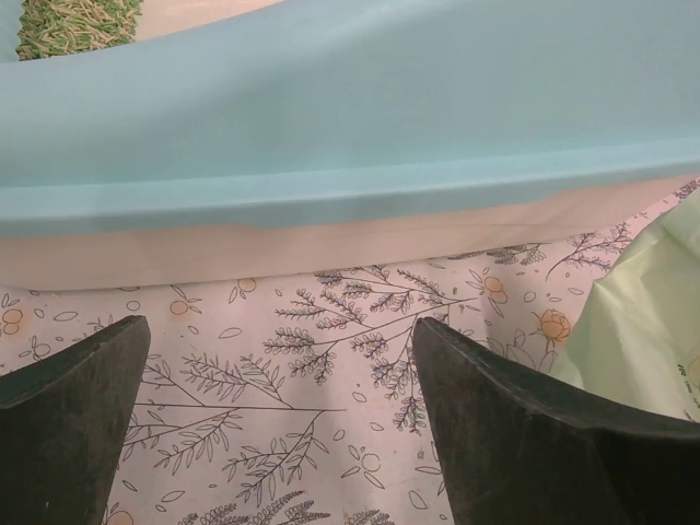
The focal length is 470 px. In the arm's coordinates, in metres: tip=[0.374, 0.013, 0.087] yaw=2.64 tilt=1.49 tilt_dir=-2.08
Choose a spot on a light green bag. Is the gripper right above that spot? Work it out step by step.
Light green bag: pixel (655, 354)
Spot straight below the gripper: (264, 408)
Gap right in the image ≈ 0.146 m
Gap up in the image ≈ 0.005 m
Image right, in the arm's axes = (cos(yaw), sin(yaw)) = (cos(2.64), sin(2.64)) = (-0.877, 0.481)
Image up, in the arm's axes = (-sin(yaw), cos(yaw)) = (-0.481, -0.877)
Move = gap right × image right + gap up × image up = 0.146 × (-0.877, 0.481) + 0.005 × (-0.481, -0.877) = (-0.130, 0.066) m
New position = tip + move = (0.374, 0.013) + (-0.130, 0.066) = (0.244, 0.079) m
Distance to move = √((-0.130)² + 0.066²) = 0.146 m
Lined up (within 0.02 m)? 0.146 ≥ 0.02, so no
